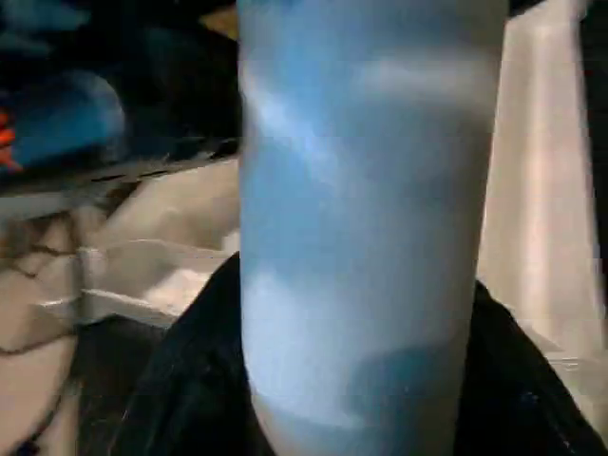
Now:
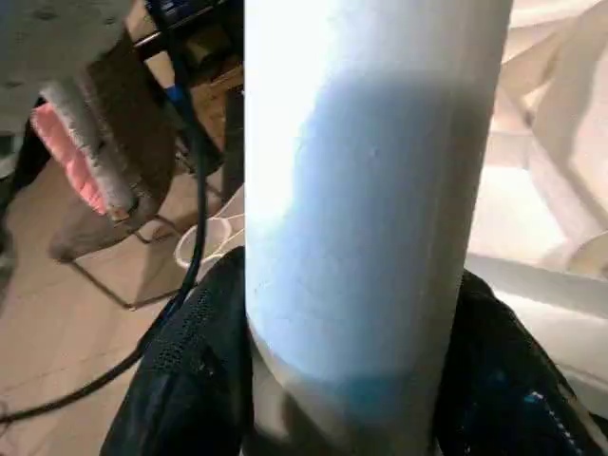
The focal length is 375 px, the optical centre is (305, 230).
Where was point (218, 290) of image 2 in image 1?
on the gripper
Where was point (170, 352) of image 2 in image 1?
on the gripper
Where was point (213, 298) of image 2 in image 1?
on the gripper
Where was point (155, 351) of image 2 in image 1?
on the gripper
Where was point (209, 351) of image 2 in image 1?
on the gripper
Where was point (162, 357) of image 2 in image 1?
on the gripper
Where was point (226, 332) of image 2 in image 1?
on the gripper
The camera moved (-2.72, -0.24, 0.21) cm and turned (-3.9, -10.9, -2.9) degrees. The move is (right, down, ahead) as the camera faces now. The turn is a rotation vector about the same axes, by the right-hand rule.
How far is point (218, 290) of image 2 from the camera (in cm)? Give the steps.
Same point in image 1: it moves with the camera, so can't triangulate
Depth by eye ≈ 7.7 cm
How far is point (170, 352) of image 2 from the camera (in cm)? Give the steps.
Same point in image 1: it moves with the camera, so can't triangulate
Depth by eye ≈ 6.4 cm
